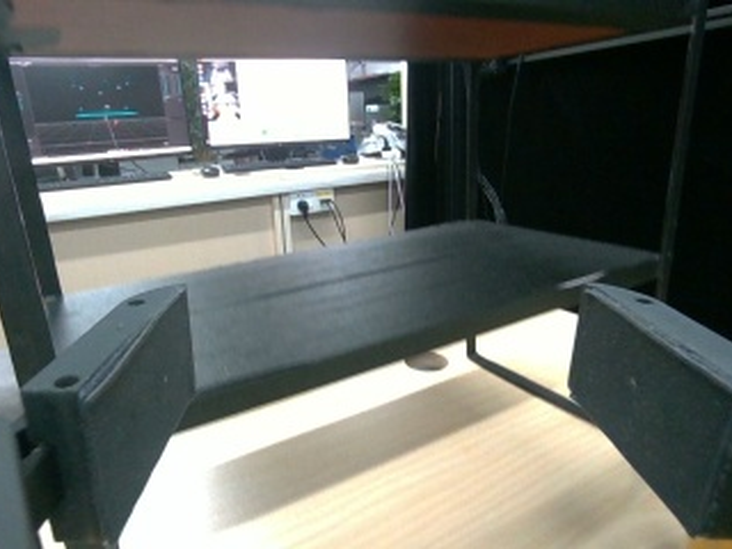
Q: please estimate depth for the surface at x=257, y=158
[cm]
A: The camera is 192.1 centimetres from the surface at x=257, y=158.
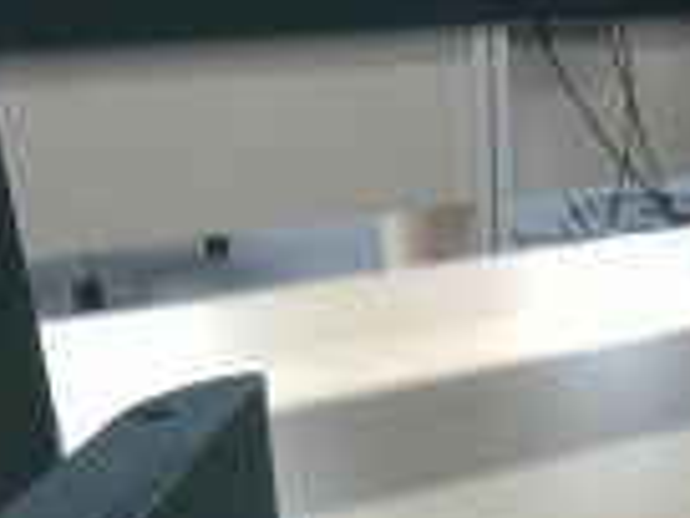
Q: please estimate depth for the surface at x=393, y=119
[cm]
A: The camera is 165.0 centimetres from the surface at x=393, y=119.
